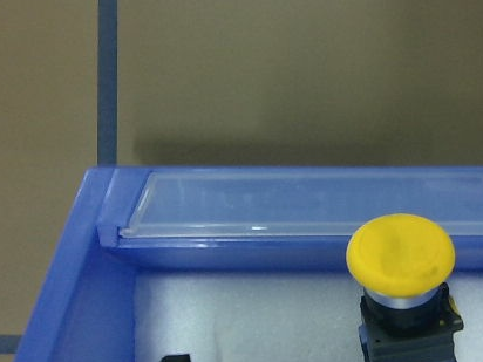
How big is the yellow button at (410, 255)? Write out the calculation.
Actual span ≈ 3.8 cm
Endpoints: (347, 255), (454, 255)
Apparent span = 454 - 347 = 107 px
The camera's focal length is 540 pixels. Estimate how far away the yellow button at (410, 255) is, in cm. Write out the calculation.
Distance = focal length * actual span / apparent span = 540 * 3.8 / 107 = 19.2 cm
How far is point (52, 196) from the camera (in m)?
0.281
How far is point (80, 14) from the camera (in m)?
0.281
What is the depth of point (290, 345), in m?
0.253
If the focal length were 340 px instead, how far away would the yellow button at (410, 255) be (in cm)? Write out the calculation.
Distance = focal length * actual span / apparent span = 340 * 3.8 / 107 = 12.1 cm
